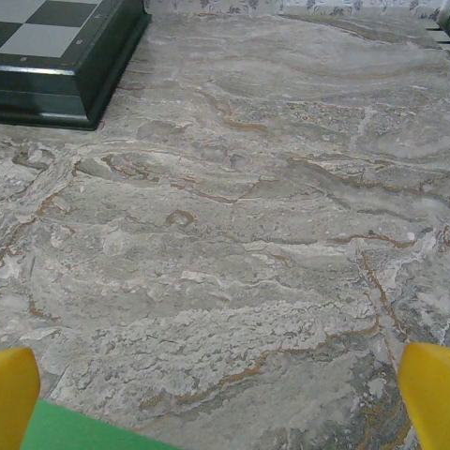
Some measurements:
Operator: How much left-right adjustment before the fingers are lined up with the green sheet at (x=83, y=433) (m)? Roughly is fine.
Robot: left 0.05
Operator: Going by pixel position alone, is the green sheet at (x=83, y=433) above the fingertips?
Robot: No
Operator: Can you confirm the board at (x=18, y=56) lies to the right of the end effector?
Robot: No
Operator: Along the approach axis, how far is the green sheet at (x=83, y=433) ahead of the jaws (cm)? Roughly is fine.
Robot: 2
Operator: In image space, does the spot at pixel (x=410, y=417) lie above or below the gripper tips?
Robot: Below
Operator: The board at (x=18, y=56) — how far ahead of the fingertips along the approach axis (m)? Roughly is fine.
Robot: 0.18
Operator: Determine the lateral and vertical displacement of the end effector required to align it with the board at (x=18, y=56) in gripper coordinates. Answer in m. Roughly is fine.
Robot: left 0.12, up 0.07
